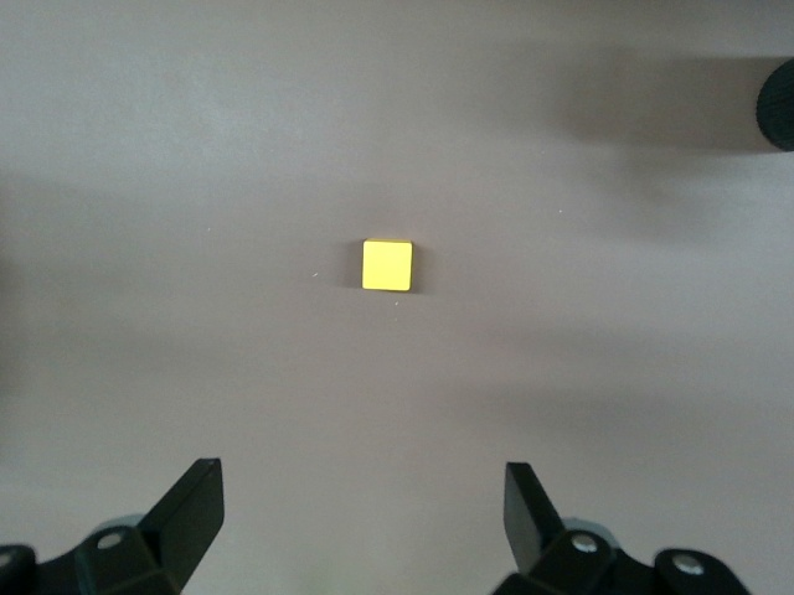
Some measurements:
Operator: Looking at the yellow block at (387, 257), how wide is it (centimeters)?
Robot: 4.9cm
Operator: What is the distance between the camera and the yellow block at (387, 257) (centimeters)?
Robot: 50.3cm
